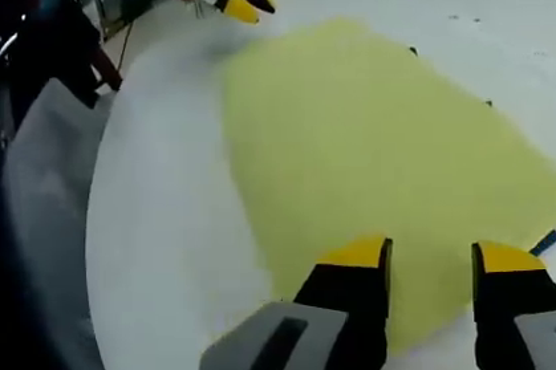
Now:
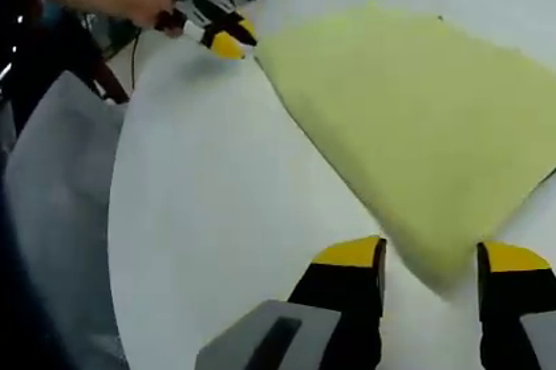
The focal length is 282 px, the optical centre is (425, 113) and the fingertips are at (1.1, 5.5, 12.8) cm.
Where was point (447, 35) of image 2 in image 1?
[422, 78]
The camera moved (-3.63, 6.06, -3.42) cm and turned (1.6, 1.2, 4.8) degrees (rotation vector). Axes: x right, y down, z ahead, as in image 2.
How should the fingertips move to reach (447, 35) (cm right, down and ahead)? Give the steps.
Match in image 1: (422, 78)
Lens distortion: small
With the camera's turn undone = (422, 78) rotated by (-1.6, -1.2, -4.8) degrees = (414, 87)
Parallax in y = 87 - 35 = 52 px
Pixels from centre = 87 - 113 = -26 px
Depth = (focal length * move down - pixels from centre * move ahead) / parallax = (282 * 6.06 - (-26) * (-3.42)) / 52 = (1708.92 - 88.92) / 52 = 1620 / 52 = 31.2 cm
Right of the camera ≈ 2.6 cm
Down from the camera ≈ -9.0 cm
Offset = (right, down, depth) - fingertips = (2.6, -9.0, 31.2) - (1.1, 5.5, 12.8) = (1.5, -14.5, 18.4) cm
Between the fingers? no
